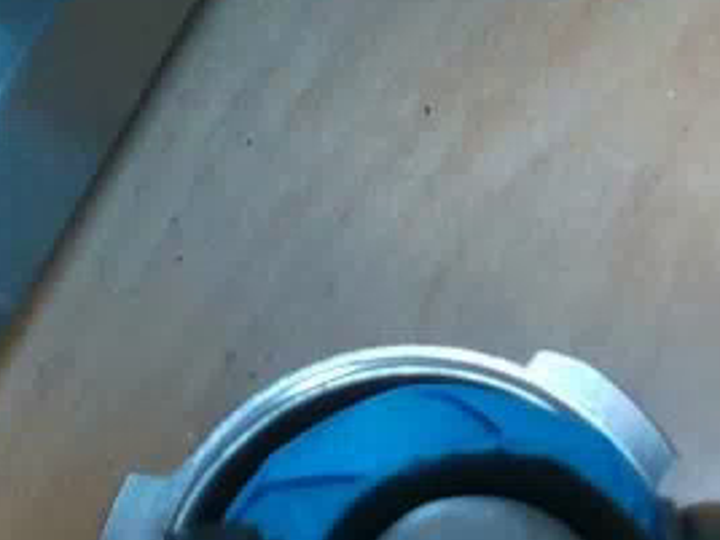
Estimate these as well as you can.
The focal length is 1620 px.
**I need to know if the surface at (x=57, y=401) is closer than 100 mm to the camera.**
no

**What's the z-distance of the surface at (x=608, y=358) from the camera?**
238 mm

**The surface at (x=608, y=358) from the surface at (x=584, y=22), distance?**
52 mm

